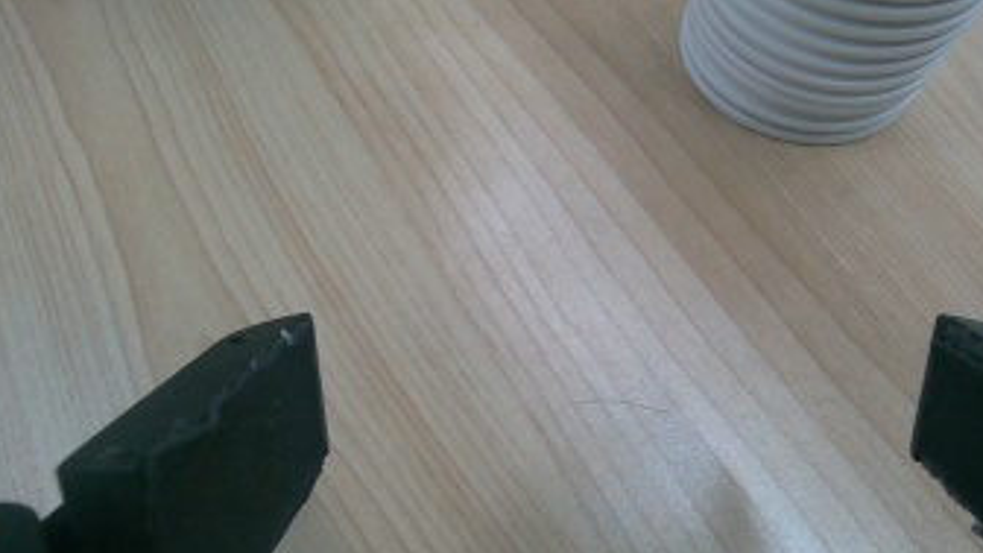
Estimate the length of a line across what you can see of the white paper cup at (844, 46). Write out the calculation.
Physical size ≈ 6.8 cm
Edges: (683, 46), (952, 46)
Size in the image = 952 − 683 = 269 px
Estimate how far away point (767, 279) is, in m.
0.160
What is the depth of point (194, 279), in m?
0.155
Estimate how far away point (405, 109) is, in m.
0.180
